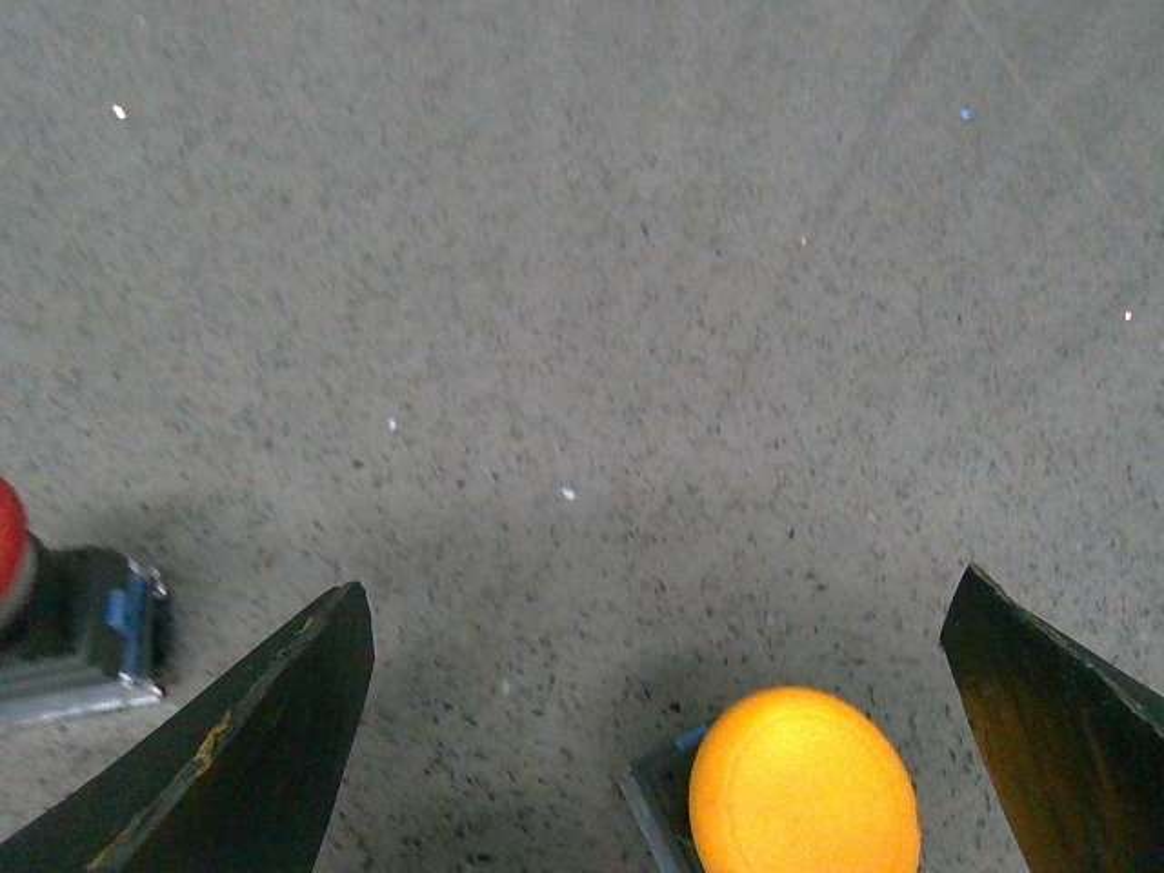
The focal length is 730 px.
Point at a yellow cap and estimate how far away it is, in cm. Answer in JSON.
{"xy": [802, 790], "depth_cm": 10.7}
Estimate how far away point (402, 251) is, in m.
0.26
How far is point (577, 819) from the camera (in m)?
0.17
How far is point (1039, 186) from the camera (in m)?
0.33
